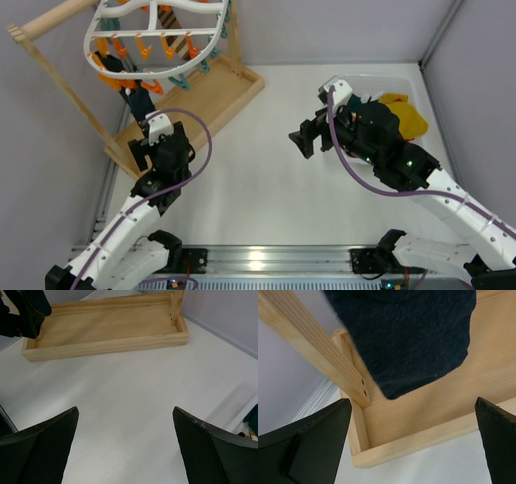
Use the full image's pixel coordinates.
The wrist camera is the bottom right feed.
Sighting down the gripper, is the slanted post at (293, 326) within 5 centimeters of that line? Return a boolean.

false

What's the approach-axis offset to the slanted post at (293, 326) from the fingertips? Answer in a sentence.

The along-axis distance from the fingertips to the slanted post at (293, 326) works out to 5.9 centimeters.

